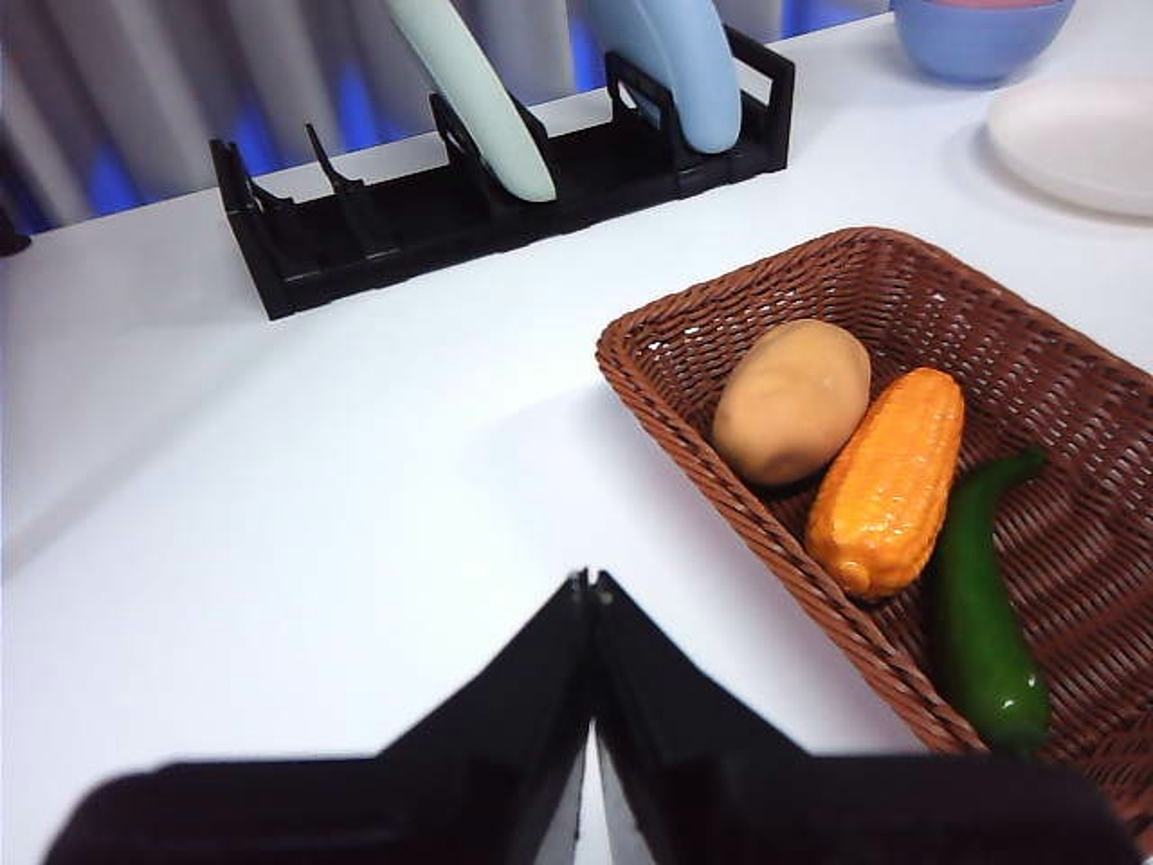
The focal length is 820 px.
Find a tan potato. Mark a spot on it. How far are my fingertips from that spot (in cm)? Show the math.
Where the fingertips would meet: at (589, 598), depth ~ 13.3 cm
Tan potato: at (788, 402), depth ~ 33.9 cm
Ahead = object depth - fingertip depth = 33.9 - 13.3 = 20.6 cm
Right of the fingertips ~ 8.2 cm
Down from the fingertips ~ -4.0 cm
Straight-line distance = sqrt(ahead**2 + right**2 + down**2) = sqrt(20.6**2 + 8.2**2 + (-4.0)**2) = 22.5 cm
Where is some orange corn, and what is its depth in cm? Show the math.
Position in the image: (885, 476)
Opposite edges: (836, 458), (946, 502)
Apparent size = sqrt((946 - 836)**2 + (502 - 458)**2) = 118 px
Actual size ~ 4.6 cm
Distance = focal length * actual size / apparent size = 820 * 4.6 / 118 = 32.0 cm
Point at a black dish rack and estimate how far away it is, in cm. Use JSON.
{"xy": [422, 213], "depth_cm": 59.4}
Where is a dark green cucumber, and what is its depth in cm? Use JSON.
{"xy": [982, 615], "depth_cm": 30.0}
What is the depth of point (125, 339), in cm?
54.0
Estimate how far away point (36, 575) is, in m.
0.402
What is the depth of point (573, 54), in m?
0.760
